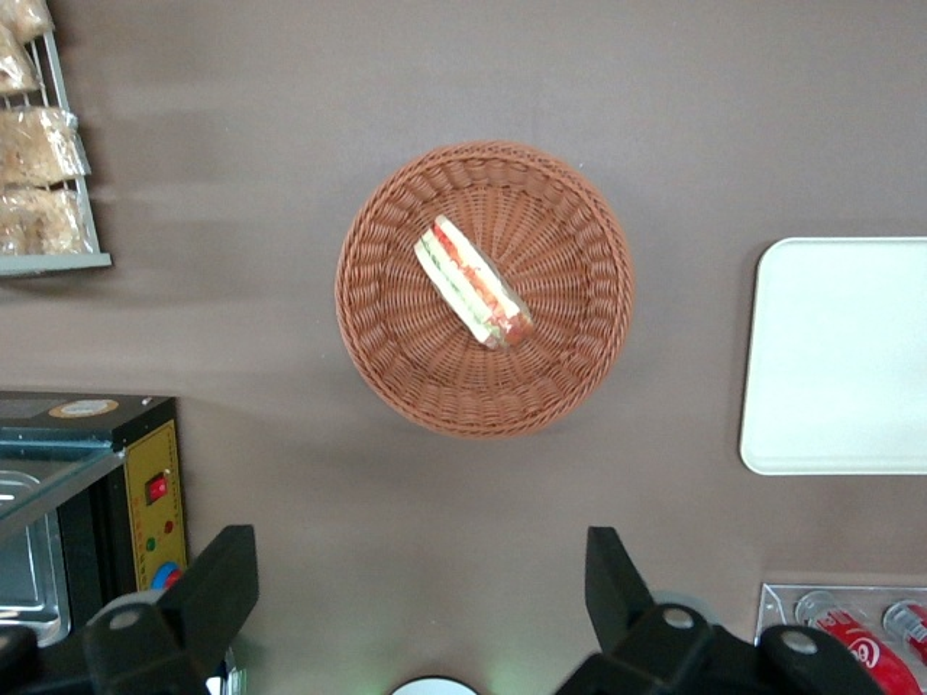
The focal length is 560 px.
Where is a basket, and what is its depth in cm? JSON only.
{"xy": [377, 333], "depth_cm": 59.3}
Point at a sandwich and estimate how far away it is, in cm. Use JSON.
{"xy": [471, 283], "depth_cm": 50.6}
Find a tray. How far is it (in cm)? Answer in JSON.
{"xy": [840, 355], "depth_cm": 61.3}
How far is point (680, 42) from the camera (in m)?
0.556
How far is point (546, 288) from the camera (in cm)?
58.9
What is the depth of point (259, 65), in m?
0.567
